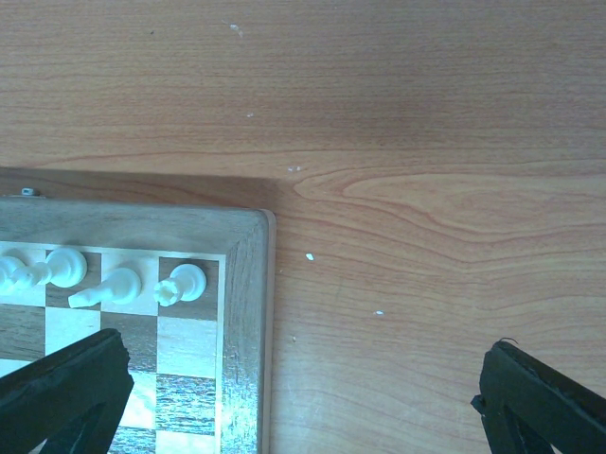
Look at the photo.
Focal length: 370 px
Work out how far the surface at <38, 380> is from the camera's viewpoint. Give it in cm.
~6.5 cm

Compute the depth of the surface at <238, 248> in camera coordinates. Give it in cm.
~17.9 cm

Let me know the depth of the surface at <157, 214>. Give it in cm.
~18.1 cm

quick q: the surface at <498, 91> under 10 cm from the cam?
no

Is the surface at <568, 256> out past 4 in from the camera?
yes

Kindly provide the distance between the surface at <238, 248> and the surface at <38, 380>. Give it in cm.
~11.6 cm

